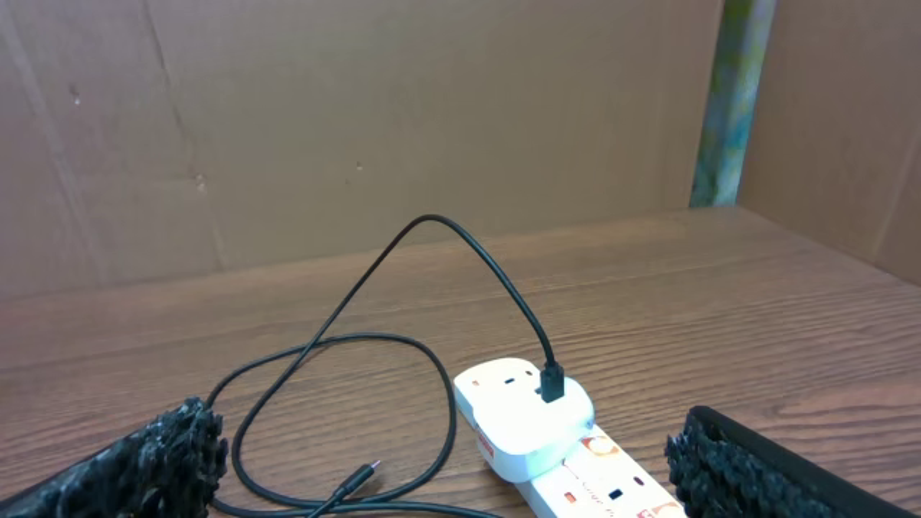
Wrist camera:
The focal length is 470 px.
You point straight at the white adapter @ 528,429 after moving 1.5 inches right and 4.8 inches down.
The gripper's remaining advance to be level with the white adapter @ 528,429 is 4.9 inches.
